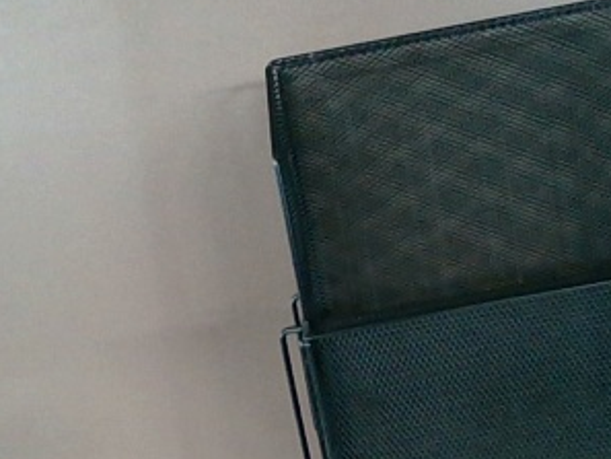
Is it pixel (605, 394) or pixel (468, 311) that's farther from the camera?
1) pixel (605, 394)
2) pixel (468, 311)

1)

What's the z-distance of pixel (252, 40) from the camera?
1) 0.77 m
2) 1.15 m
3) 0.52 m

3)

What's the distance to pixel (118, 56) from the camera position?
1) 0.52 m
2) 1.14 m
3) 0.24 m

1)

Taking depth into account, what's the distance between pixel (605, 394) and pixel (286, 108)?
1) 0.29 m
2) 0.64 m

1)

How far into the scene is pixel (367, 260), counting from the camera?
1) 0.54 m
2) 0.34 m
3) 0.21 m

1)

